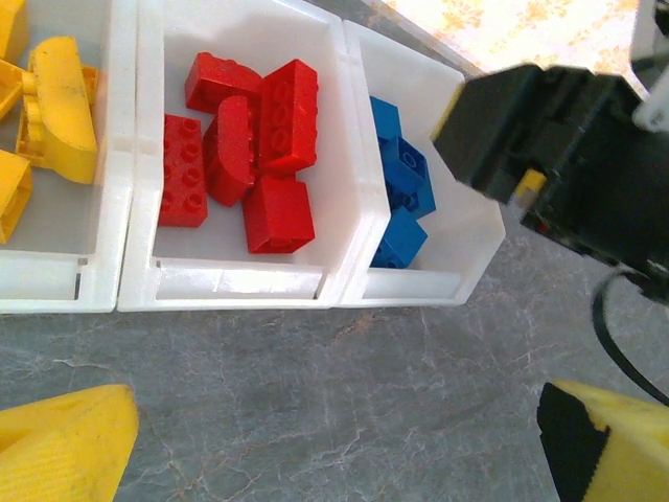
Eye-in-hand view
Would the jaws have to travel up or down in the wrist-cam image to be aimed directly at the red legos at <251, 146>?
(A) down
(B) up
B
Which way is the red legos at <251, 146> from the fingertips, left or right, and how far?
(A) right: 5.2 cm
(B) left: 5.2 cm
B
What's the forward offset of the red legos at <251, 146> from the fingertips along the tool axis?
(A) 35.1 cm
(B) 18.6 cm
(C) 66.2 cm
B
